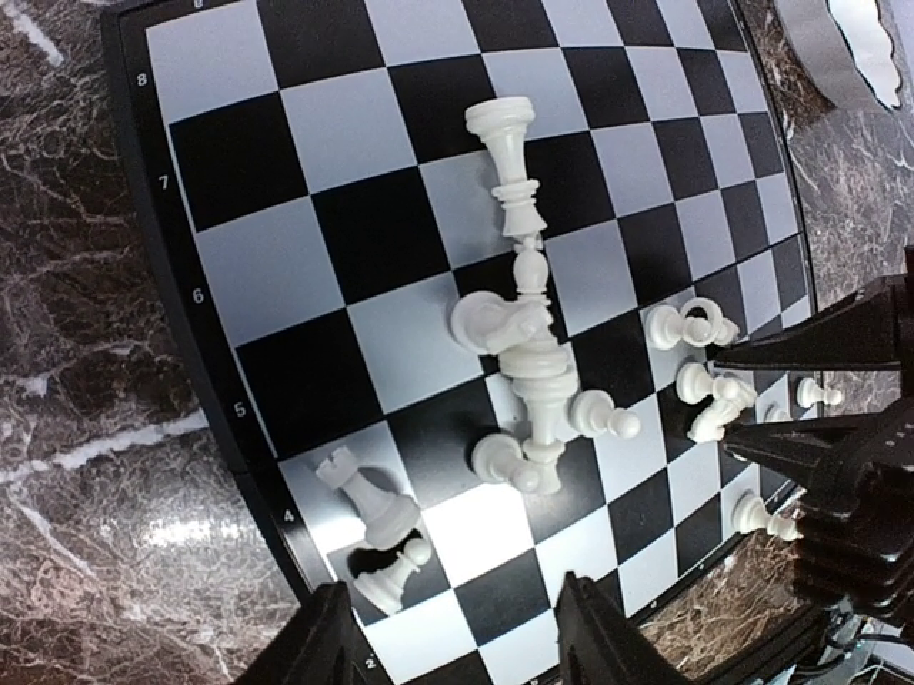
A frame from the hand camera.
For this frame, decide whether the end effector is aligned with the small cream pawn seen at column 594, row 414 to within 1 inch. Answer yes or no.
Answer:
No
Is my end effector aligned on the board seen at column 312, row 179 inside 2 inches? Answer yes or no.
Answer:
No
Suppose you drive the end effector forward by 5 inches. Would you still come up short of the board? Answer yes or no.
Answer:
No
If the gripper moves 4.2 inches in the direction it points, is it still short of the small cream pawn seen at column 594, row 414, or not? Answer yes or no.
Answer:
No
